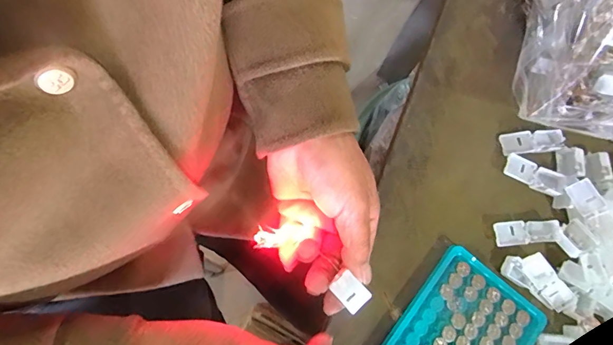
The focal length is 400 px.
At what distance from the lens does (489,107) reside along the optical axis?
14.16 inches

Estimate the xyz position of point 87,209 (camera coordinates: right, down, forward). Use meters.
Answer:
(-0.117, 0.020, 0.211)

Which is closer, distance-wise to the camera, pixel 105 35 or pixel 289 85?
pixel 105 35

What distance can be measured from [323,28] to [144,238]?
0.572 feet

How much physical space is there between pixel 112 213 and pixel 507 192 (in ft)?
1.012

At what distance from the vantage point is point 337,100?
10.31 inches

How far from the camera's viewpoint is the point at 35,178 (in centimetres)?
18.0

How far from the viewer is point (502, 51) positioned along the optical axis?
369mm

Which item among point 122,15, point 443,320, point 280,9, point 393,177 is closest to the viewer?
point 122,15

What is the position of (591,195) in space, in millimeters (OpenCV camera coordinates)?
(232, 19, 323)

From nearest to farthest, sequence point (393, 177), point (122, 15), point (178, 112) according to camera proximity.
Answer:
point (122, 15), point (178, 112), point (393, 177)

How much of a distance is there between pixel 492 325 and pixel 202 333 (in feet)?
0.719

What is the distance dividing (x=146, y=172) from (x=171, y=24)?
77 millimetres

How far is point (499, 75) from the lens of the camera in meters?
0.365

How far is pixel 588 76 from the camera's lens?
1.030 ft

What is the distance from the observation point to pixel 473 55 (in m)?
0.364

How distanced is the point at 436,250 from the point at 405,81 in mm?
619

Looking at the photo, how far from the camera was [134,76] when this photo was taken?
0.198 metres

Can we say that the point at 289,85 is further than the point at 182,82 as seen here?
Yes

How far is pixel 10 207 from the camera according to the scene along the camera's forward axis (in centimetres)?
17.4

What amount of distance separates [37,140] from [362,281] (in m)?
0.206

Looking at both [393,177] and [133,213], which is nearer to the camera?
[133,213]

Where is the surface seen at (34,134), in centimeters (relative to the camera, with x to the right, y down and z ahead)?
(-12.1, -1.7, 17.6)
